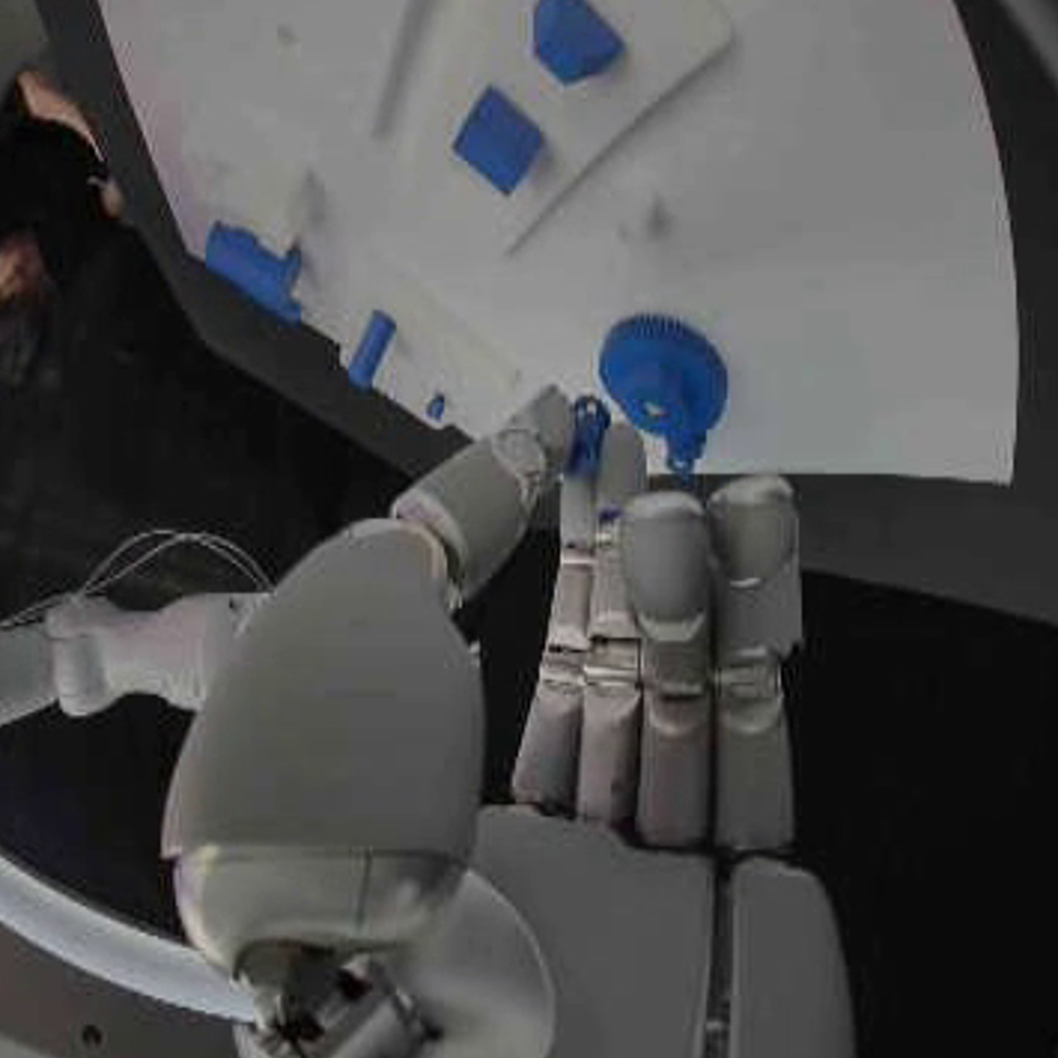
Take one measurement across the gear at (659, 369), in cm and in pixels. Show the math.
True size ≈ 5.7 cm
Edge pixels: (620, 323), (710, 429)
Size in pixels = √((710 - 620)² + (429 - 323)²) = 139 px
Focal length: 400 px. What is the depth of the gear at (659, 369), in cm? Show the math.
Depth = focal length · true size / size in pixels = 400 · 5.7 / 139 = 16.4 cm
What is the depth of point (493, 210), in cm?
12.8
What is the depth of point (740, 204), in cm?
8.6
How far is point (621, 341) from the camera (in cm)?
15.7
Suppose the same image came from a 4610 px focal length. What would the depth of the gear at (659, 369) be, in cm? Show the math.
Depth = focal length · true size / size in pixels = 4610 · 5.7 / 139 = 189.0 cm
